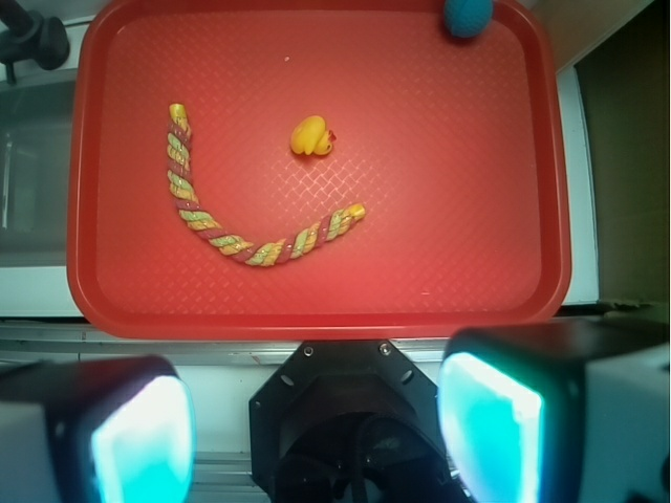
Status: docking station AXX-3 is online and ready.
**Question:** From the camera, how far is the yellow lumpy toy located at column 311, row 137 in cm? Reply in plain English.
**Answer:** The yellow lumpy toy located at column 311, row 137 lies at roughly 27.4 cm from the camera.

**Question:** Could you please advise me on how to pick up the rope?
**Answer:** Grip it gently near its middle.

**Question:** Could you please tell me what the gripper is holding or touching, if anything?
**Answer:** The gripper isn't holding or touching anything.

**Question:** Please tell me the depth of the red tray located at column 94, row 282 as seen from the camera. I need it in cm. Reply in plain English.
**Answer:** The red tray located at column 94, row 282 lies at roughly 28.3 cm from the camera.

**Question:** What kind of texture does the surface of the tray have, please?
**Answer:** A fine embossed basket-weave texture.

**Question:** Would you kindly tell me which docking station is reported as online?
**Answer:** The docking station reported as online is AXX-3.

